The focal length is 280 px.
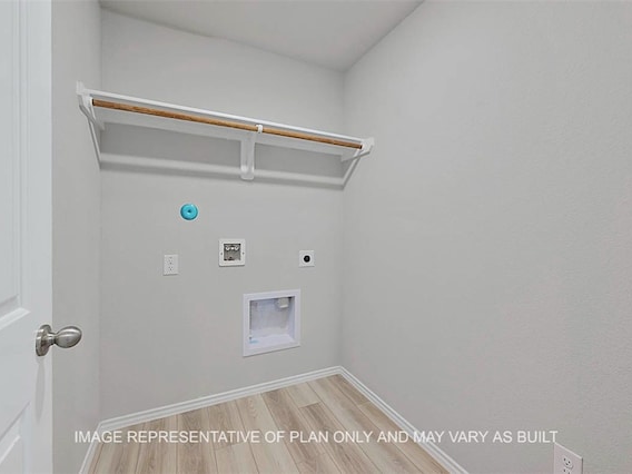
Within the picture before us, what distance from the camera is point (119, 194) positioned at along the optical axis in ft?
5.26

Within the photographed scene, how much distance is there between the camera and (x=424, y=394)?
1529 millimetres

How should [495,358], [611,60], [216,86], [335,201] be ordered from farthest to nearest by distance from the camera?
1. [335,201]
2. [216,86]
3. [495,358]
4. [611,60]

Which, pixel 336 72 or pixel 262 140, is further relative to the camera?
pixel 336 72

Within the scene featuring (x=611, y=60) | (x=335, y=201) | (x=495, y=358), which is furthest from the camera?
(x=335, y=201)

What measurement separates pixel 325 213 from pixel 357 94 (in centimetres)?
91

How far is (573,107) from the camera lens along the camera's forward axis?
3.11ft

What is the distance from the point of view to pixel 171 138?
171 cm

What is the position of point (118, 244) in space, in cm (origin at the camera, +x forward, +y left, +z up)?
(160, 112, -4)

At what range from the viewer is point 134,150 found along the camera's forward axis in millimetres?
1627

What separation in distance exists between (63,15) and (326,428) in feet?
7.34

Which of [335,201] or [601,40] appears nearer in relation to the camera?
[601,40]

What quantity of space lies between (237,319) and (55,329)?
1.04 metres

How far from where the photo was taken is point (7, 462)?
46cm

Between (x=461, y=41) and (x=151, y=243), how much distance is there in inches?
76.5

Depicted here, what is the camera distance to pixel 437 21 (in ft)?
4.75

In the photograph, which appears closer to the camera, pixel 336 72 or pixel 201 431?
pixel 201 431

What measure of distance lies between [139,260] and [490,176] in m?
1.87

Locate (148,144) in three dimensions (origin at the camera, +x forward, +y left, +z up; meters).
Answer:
(1.66, 0.98, 0.54)

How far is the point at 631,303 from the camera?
83cm

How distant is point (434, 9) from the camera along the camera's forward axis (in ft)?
4.79

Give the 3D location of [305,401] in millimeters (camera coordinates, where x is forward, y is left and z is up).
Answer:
(1896, 71, -1103)

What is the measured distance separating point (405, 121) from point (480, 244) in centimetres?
84
